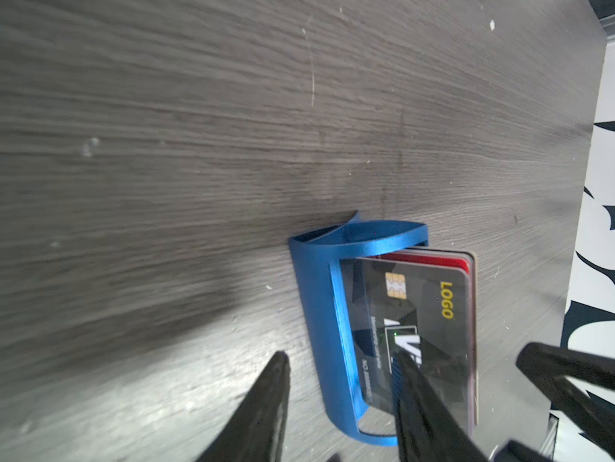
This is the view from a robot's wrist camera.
pixel (535, 73) depth (from camera) (m) = 0.24
pixel (366, 47) depth (m) = 0.13
range pixel (47, 362) to pixel (205, 167) (m) = 0.07
